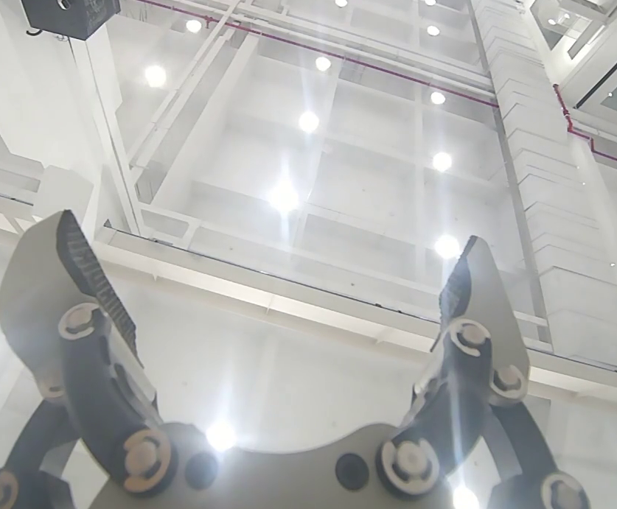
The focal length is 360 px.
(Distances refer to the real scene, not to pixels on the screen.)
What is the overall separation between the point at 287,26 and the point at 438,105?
2313 millimetres

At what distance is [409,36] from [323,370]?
16.721 ft

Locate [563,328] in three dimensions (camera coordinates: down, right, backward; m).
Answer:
(0.573, 1.987, -2.861)

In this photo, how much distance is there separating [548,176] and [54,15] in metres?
4.249

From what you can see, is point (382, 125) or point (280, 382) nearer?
point (280, 382)

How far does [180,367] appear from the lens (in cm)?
287.5

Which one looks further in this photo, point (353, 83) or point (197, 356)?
point (353, 83)

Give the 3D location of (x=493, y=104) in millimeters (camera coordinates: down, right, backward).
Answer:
(-2063, 2569, -4798)

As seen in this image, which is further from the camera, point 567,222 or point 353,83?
point 353,83

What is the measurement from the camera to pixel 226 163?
145.07 inches

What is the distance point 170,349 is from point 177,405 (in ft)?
1.425

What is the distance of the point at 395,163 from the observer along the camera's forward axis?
4.024m

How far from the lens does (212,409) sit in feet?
9.095

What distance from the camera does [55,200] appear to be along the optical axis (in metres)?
1.908

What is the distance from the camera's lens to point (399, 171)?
3.995m

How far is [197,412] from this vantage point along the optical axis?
2.738 metres

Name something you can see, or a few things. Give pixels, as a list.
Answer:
- ceiling (304,121)

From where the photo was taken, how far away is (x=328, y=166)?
386.2cm
